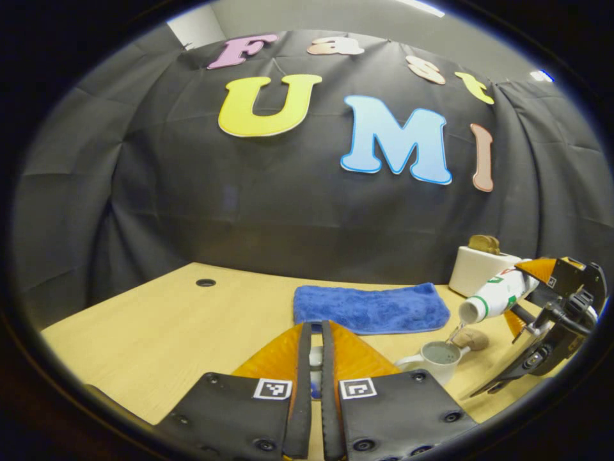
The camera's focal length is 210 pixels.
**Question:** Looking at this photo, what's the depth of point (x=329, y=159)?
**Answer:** 618 millimeters

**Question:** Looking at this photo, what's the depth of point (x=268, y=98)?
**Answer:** 577 millimeters

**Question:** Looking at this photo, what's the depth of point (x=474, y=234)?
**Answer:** 609 millimeters

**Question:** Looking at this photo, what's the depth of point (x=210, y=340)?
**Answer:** 283 millimeters

